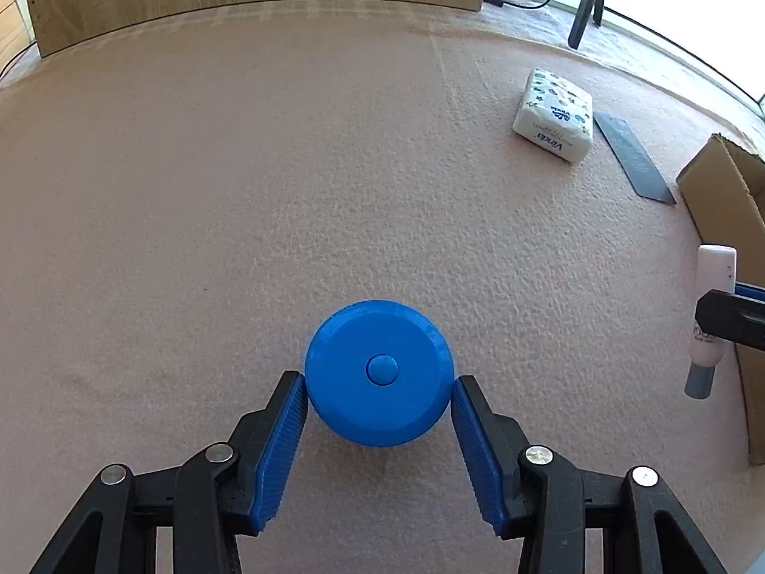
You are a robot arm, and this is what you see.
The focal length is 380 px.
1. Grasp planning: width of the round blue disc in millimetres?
49 millimetres
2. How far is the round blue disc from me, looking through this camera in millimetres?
117 millimetres
